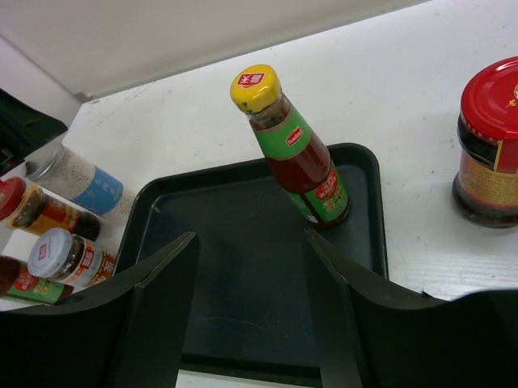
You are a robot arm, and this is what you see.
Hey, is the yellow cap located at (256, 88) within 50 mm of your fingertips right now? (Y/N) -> N
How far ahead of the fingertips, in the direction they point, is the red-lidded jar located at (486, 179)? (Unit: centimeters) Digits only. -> 6.8
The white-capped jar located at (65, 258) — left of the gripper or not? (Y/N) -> Y
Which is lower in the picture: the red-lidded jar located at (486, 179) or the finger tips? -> the finger tips
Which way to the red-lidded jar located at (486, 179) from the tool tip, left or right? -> right
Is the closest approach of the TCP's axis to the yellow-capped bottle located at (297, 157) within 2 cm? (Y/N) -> N
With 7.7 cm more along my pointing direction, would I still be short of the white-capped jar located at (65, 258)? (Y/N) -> Y
